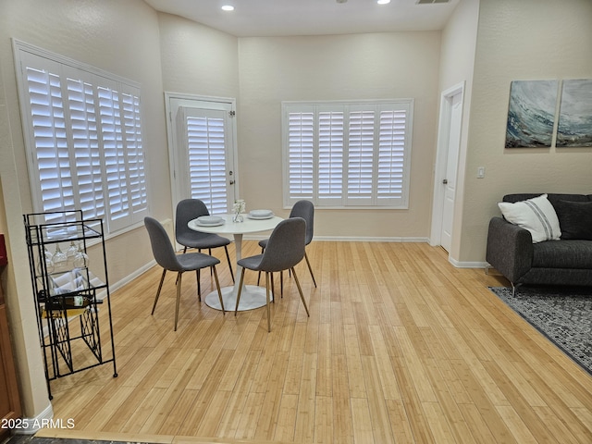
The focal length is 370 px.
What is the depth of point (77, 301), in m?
2.184
